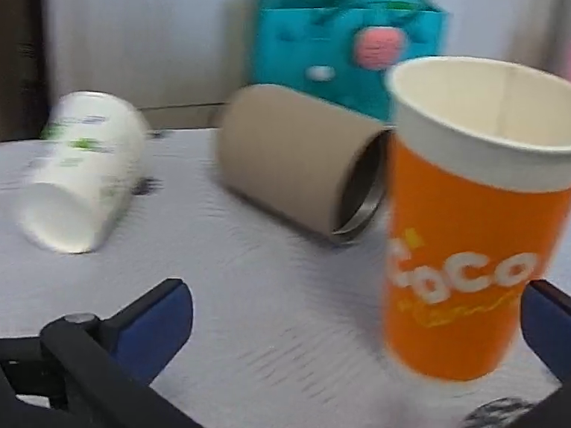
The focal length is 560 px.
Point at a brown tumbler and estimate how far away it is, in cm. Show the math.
Pixel: (303, 165)
Edges: (279, 217), (321, 99)
Size in pixels = sqrt((321 - 279)^2 + (217 - 99)^2) = 125 px
Physical size ≈ 7.3 cm
Depth = focal length * physical size / size in pixels = 560 * 7.3 / 125 = 32.7 cm
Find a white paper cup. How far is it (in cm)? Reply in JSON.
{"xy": [83, 173], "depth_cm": 26.7}
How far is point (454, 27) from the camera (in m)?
1.08
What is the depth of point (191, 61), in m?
0.90
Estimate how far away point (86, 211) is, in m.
0.26
